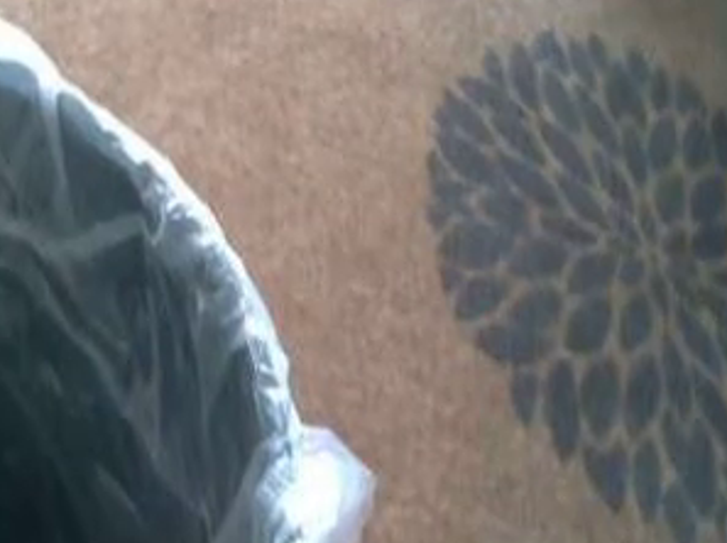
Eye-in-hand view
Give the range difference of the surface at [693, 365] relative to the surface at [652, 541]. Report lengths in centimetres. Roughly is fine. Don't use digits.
Eight centimetres.
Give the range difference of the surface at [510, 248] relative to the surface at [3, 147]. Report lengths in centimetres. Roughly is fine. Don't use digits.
Forty-one centimetres.
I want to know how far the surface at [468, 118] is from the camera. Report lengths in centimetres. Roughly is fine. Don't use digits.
Sixty-seven centimetres.
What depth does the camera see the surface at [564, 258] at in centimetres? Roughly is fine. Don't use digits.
Sixty-three centimetres.
